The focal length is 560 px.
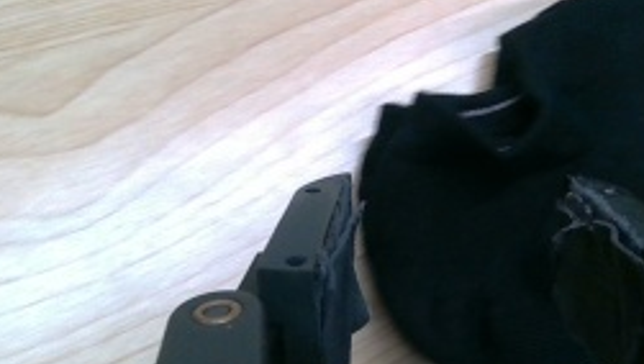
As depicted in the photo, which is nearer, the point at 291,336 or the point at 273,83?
the point at 291,336

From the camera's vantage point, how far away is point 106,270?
0.428ft

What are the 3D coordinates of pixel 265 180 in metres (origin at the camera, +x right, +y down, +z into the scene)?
(-0.013, 0.000, 0.140)

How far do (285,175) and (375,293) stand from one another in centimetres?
3.7

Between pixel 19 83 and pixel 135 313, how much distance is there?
0.201ft

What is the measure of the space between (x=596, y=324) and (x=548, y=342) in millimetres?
47

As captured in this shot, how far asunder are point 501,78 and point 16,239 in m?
0.127

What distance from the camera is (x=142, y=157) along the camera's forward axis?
0.139 m

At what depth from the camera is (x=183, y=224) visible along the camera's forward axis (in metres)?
0.135

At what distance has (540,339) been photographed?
126 mm

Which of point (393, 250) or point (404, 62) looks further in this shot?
point (404, 62)

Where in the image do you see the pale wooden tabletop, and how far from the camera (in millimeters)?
[116,60], 146 millimeters

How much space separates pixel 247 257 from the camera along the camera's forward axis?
0.134 metres

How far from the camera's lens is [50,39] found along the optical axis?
0.480 ft

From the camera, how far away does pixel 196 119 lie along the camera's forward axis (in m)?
0.144

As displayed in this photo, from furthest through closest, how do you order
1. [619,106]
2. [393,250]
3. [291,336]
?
[619,106]
[393,250]
[291,336]

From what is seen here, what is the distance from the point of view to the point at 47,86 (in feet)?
0.468

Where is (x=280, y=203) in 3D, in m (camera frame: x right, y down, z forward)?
(-0.009, 0.005, 0.139)
